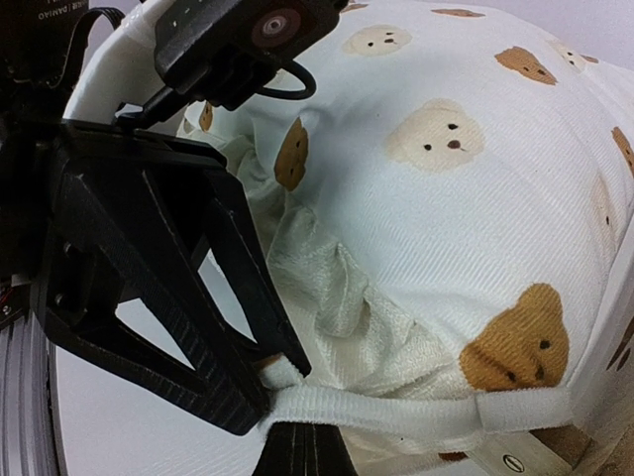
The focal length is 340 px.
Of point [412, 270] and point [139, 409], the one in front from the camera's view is point [412, 270].
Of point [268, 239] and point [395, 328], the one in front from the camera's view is point [395, 328].
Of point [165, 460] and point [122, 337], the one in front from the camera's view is point [122, 337].
